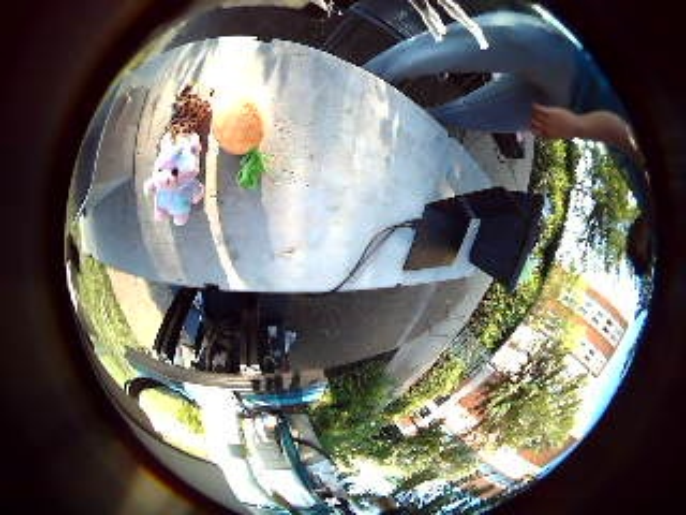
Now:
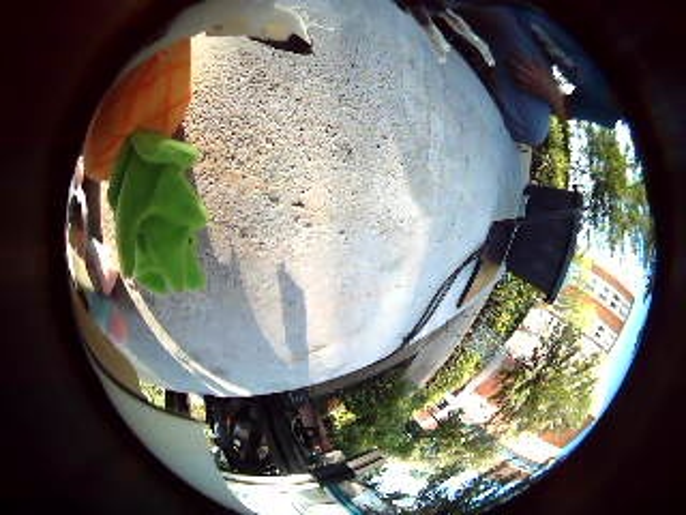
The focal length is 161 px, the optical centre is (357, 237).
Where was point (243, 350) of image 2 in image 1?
[254, 238]
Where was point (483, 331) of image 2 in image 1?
[469, 340]
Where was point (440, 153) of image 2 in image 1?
[363, 156]
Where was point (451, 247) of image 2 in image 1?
[381, 211]
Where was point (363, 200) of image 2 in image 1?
[318, 174]
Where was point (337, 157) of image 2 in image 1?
[308, 157]
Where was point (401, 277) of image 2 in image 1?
[340, 217]
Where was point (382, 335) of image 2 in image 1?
[332, 259]
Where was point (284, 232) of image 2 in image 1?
[287, 181]
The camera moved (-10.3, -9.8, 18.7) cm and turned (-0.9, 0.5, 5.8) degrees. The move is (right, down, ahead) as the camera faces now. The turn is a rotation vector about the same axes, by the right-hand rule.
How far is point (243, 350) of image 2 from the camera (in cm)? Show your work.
Match in image 1: (254, 238)
Lens distortion: too large to triangulate
Estimated depth ≈ 12.1 cm
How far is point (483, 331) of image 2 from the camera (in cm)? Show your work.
Match in image 1: (469, 340)
Lens distortion: too large to triangulate
Estimated depth ≈ 300.2 cm
